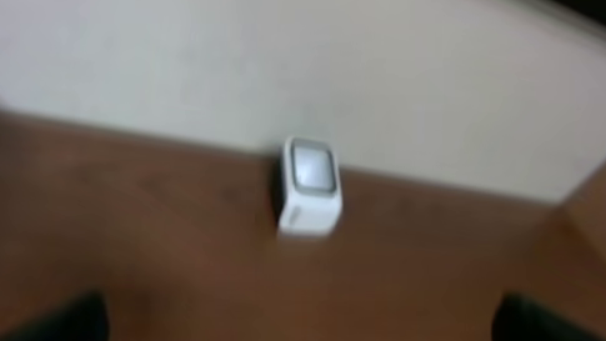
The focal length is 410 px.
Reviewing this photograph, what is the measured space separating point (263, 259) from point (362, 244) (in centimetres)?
18.2

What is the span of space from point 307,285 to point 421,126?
368 millimetres

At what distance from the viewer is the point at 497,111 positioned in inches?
29.91

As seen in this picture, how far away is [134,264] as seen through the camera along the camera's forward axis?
466 millimetres

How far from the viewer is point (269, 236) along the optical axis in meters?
0.580

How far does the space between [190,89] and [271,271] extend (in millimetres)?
278

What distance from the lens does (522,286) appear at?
748 millimetres

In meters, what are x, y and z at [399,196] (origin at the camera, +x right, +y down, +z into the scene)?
(0.187, 0.051, 0.794)

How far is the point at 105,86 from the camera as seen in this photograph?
21.26 inches

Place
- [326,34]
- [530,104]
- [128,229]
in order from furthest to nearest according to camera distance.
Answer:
[530,104], [326,34], [128,229]

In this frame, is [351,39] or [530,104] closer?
[351,39]

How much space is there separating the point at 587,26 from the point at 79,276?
829mm

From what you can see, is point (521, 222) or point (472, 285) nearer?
point (472, 285)

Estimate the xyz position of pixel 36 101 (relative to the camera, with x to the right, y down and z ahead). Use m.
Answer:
(-0.355, -0.092, 0.532)

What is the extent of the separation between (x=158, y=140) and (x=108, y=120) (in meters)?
0.078

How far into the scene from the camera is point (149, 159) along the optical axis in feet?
1.941

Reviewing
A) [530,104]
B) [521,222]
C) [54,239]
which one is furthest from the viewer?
[521,222]

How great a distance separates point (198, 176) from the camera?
60.6 cm

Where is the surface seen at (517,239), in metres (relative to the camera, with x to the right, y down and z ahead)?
(0.456, 0.146, 0.864)

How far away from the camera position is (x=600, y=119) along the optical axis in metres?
0.850

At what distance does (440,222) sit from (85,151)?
2.047ft

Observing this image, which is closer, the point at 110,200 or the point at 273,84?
the point at 110,200

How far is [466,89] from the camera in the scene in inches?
27.54
